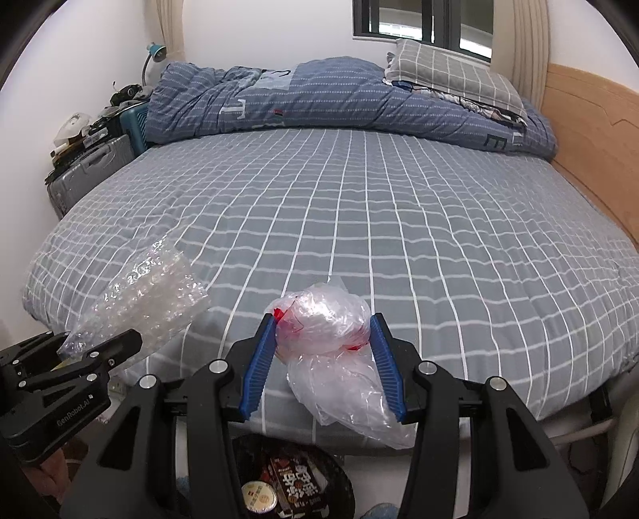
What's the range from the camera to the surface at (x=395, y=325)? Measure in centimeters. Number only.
23.7
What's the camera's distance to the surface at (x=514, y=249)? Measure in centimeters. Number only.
33.0
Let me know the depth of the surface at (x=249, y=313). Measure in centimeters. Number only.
24.8
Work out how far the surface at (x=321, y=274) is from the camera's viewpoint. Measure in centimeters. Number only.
29.5
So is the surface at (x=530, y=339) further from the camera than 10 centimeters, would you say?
Yes
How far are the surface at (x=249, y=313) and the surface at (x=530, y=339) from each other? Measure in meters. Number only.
0.333
